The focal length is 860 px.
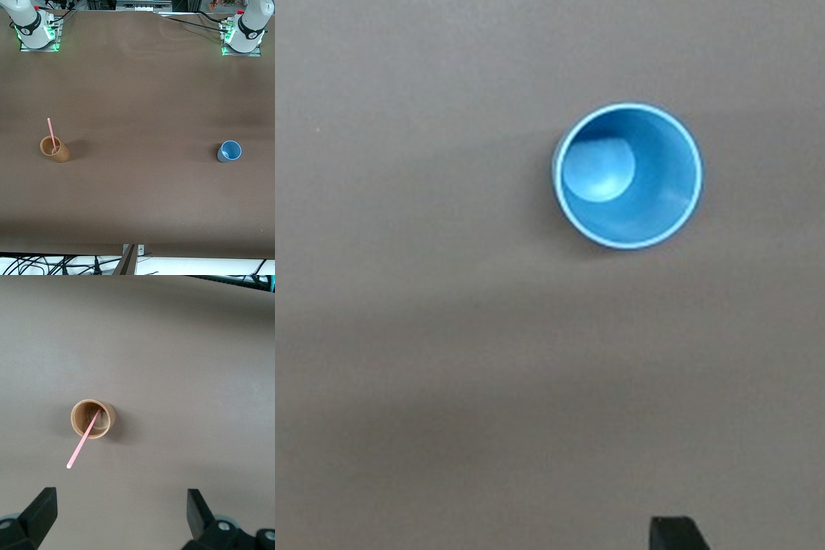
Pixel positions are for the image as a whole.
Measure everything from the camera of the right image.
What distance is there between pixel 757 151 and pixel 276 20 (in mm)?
325

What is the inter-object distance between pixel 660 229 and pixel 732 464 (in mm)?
206

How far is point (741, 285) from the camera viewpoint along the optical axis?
59.7cm

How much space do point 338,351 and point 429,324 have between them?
6.4cm

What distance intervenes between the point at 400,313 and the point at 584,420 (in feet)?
0.480

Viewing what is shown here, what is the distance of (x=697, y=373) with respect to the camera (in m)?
0.607

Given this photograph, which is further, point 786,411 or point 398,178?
point 786,411

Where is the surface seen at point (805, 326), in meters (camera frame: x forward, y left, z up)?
(0.608, -0.171, -0.034)

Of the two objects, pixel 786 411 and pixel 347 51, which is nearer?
pixel 347 51

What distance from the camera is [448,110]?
55.0 cm

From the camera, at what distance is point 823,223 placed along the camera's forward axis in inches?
23.38

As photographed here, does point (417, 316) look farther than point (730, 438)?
No

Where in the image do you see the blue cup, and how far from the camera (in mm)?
(628, 178), 569 mm

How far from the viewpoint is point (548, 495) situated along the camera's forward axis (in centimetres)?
61.4

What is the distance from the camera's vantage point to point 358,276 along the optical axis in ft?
1.859

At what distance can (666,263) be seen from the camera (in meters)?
0.588

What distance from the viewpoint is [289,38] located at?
52.9cm

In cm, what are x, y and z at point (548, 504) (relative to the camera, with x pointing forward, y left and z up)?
(61.5, 0.3, -15.9)
